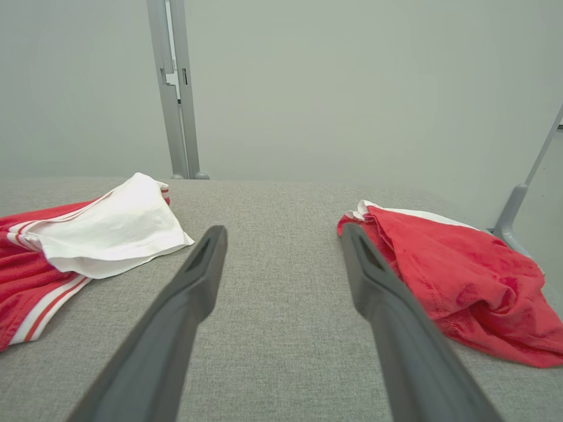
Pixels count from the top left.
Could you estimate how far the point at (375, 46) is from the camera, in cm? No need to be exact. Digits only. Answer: 66
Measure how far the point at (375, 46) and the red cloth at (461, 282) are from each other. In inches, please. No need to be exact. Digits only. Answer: 25
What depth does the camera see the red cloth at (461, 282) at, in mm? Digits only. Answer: 211
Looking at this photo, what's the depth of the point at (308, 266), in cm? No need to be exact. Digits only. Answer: 29
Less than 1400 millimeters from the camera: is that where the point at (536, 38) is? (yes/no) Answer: yes
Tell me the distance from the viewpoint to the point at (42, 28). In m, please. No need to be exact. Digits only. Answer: 0.59
